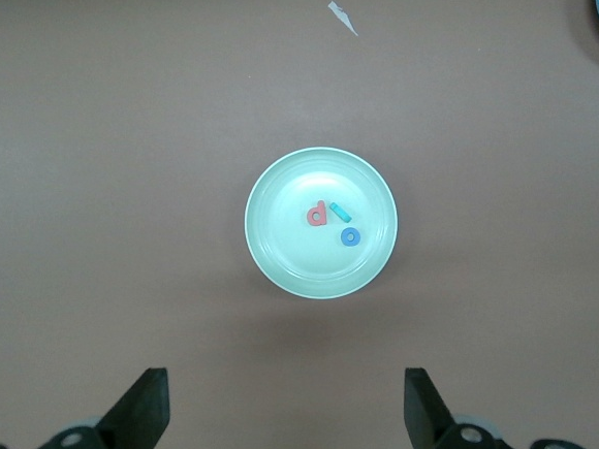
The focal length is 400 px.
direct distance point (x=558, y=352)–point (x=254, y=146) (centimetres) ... 51.1
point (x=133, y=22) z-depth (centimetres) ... 52.6
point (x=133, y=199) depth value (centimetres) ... 54.9
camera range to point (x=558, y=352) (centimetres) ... 54.6
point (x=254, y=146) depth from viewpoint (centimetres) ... 53.6
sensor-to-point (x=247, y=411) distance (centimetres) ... 57.3
